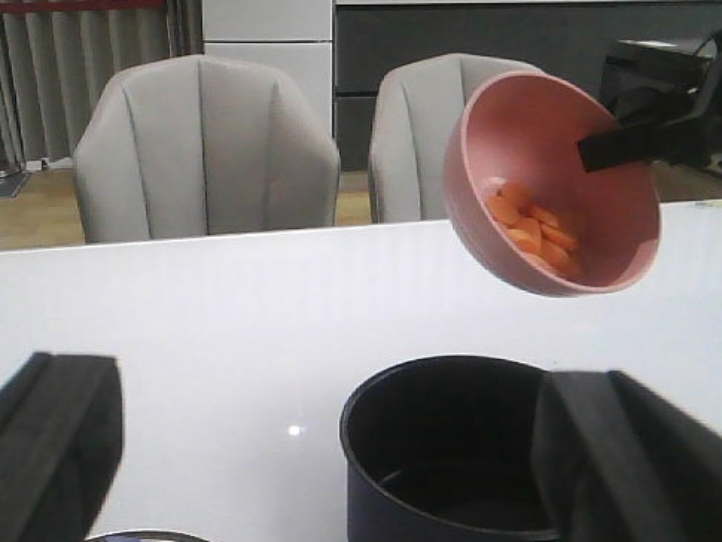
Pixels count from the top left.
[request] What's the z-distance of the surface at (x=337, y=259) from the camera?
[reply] 0.884 m
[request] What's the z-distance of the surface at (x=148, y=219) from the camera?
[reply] 1.341 m
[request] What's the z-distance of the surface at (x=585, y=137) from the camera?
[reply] 0.422 m
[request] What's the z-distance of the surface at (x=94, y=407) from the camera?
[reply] 0.098 m
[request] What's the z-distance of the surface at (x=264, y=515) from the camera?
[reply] 0.488 m
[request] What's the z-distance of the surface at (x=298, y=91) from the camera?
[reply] 1.382 m
